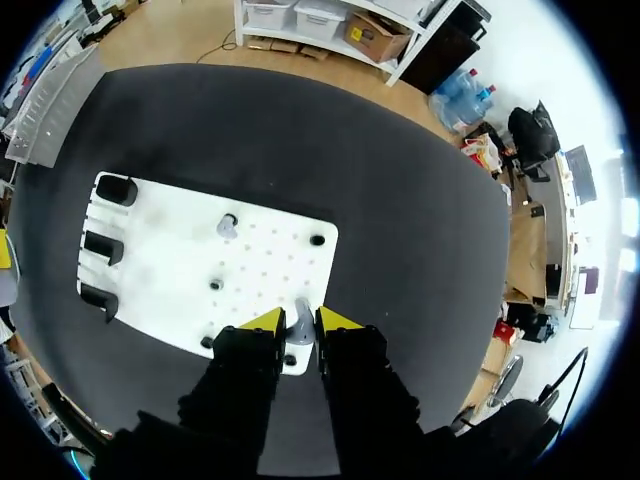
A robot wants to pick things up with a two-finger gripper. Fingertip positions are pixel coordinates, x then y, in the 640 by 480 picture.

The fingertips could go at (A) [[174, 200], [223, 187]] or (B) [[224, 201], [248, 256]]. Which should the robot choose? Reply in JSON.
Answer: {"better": "B", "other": "misses"}

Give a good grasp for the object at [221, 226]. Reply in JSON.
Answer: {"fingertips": [[211, 238], [249, 223]]}

